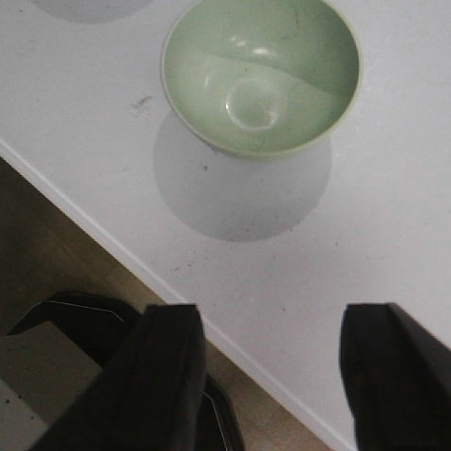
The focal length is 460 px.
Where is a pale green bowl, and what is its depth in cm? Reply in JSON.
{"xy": [261, 73], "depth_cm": 37.0}
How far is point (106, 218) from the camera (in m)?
0.341
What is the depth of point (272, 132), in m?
0.358
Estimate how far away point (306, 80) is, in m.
0.365
